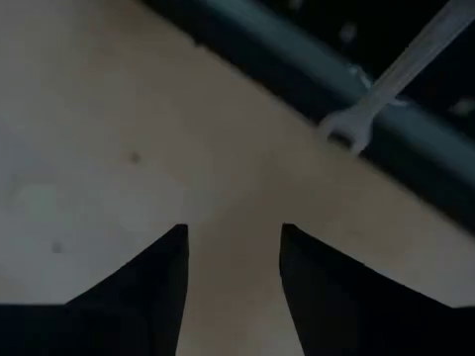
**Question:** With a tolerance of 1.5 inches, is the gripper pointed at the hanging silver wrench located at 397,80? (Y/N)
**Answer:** N

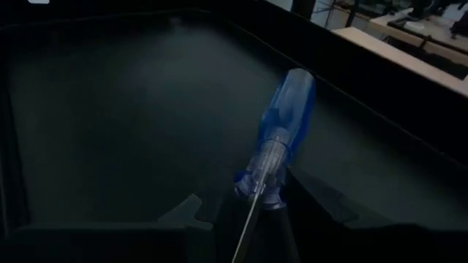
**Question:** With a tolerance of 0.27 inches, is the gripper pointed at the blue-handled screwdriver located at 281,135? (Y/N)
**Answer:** N

